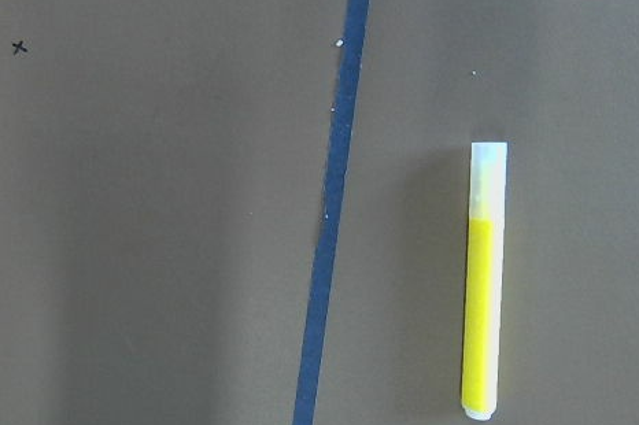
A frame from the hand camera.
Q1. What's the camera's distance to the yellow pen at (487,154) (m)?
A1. 0.292

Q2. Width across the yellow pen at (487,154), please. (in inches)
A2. 0.6

